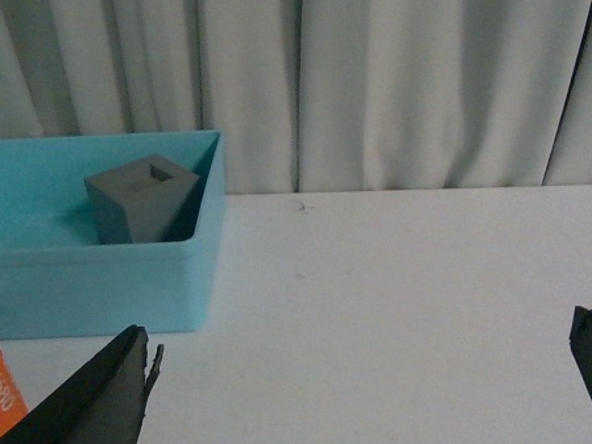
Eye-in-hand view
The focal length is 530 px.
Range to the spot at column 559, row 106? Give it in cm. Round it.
64
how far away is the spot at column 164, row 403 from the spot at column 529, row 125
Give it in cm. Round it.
54
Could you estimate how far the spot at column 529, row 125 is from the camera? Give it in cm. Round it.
67
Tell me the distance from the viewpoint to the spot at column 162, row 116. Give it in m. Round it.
0.64
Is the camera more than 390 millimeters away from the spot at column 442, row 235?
Yes
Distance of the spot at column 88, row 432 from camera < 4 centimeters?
No
